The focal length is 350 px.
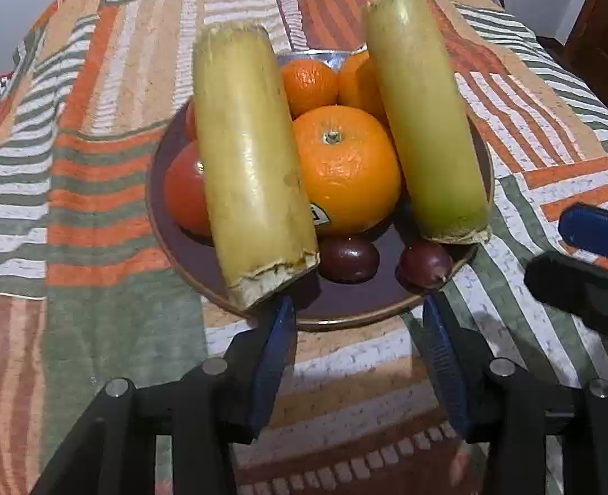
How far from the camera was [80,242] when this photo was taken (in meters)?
0.17

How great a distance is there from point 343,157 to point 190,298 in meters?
0.09

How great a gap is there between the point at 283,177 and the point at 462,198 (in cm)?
7.0

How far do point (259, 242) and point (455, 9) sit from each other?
401mm

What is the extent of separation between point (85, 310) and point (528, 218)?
0.798 ft

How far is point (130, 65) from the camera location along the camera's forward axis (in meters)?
0.24

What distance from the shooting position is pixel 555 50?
1.43 meters

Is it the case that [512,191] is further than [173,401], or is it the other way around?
[512,191]

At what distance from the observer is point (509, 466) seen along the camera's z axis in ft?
0.14

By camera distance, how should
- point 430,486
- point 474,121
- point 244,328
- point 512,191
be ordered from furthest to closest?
1. point 474,121
2. point 512,191
3. point 244,328
4. point 430,486

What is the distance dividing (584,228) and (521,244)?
0.06m

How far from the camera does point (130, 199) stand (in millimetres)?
185

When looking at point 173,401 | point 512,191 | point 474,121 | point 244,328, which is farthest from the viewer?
point 474,121

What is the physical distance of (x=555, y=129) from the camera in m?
0.20

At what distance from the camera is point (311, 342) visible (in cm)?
13.9

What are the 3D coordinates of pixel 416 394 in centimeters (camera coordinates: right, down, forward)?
(4.3, 6.0, 12.4)

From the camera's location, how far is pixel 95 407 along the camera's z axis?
2.58 inches

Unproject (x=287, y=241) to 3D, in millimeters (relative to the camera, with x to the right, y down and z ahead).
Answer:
(-5, -2, 108)

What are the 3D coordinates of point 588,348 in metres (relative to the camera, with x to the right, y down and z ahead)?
(0.131, 0.053, 0.117)

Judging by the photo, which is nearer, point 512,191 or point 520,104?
point 512,191

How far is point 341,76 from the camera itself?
16.8cm

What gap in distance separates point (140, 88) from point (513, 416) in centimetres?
29.3

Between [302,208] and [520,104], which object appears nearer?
[302,208]
